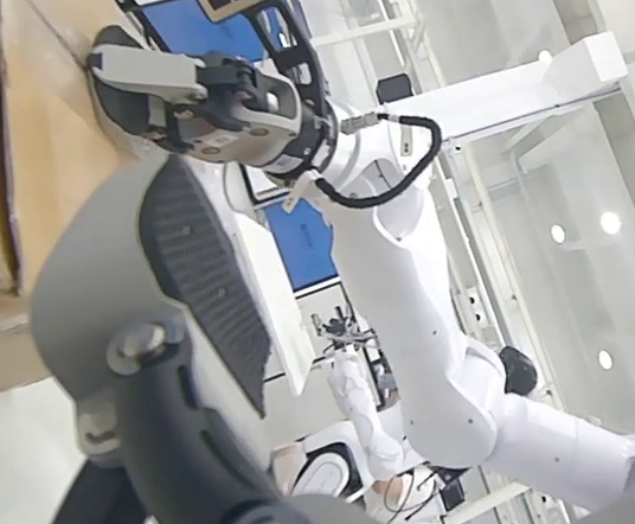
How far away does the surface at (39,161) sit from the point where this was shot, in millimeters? 237 millimeters.
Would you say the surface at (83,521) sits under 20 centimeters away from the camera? yes
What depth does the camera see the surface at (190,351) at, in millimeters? Roughly 88 millimeters from the viewpoint.
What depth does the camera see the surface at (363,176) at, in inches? 16.6 inches or so.
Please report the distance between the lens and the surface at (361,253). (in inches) That's 17.8 inches.
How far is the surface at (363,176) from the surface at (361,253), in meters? I'd say 0.064 meters.
